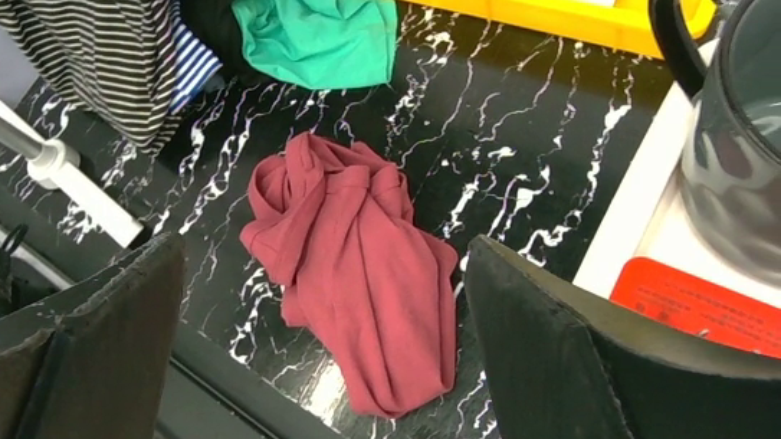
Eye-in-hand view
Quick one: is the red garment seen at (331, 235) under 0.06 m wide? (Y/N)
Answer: N.
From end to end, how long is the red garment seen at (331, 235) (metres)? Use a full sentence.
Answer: Taking its longest dimension, the red garment seen at (331, 235) measures about 0.249 m.
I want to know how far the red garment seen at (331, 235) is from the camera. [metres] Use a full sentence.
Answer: The estimated depth of the red garment seen at (331, 235) from the camera is 0.481 m.
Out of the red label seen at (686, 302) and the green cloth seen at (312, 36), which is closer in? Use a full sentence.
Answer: Of the two, the red label seen at (686, 302) and the green cloth seen at (312, 36), the one nearest the camera is the red label.
